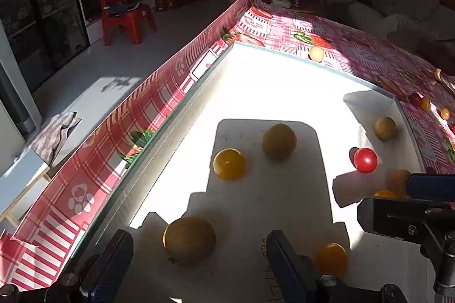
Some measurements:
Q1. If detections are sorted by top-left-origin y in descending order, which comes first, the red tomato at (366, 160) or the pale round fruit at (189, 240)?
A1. the pale round fruit

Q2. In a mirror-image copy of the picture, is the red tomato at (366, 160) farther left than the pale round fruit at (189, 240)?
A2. yes

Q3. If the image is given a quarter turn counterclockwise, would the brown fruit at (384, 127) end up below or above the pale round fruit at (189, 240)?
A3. above

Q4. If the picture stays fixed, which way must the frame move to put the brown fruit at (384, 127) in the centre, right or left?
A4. right

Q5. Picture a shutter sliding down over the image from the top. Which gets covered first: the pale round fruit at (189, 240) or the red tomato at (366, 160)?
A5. the red tomato

